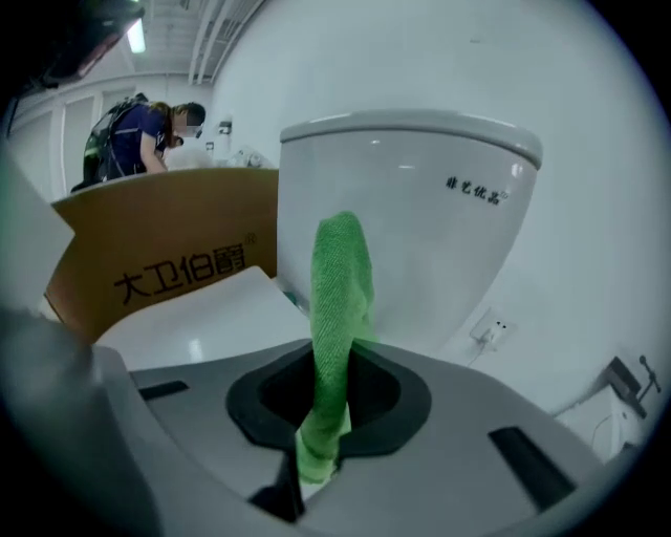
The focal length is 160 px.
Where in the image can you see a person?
(147, 136)

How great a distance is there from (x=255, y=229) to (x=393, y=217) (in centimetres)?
35.8

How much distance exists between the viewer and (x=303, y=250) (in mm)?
266

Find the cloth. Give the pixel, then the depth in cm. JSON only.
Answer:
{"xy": [339, 304], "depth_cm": 9.2}

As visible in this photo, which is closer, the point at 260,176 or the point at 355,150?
the point at 355,150

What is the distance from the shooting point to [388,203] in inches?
6.04

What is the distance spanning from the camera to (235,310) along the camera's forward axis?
8.83 inches

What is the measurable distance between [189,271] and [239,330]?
9.68 inches

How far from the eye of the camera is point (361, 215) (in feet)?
0.583

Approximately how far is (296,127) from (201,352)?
1.163 ft

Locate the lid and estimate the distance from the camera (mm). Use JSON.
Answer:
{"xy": [199, 315], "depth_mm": 207}

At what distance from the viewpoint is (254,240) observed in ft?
1.296

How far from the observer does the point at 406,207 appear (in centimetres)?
14.2

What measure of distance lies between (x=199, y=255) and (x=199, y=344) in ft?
0.760

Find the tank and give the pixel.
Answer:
(419, 198)

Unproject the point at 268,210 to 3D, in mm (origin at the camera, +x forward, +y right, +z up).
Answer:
(389, -175, 144)

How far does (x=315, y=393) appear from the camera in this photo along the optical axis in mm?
85

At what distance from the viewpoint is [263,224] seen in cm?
39.6

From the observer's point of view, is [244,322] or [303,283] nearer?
[244,322]

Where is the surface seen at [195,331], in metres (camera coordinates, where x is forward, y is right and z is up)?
(0.181, -0.210, -0.102)

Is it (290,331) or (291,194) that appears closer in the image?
(290,331)
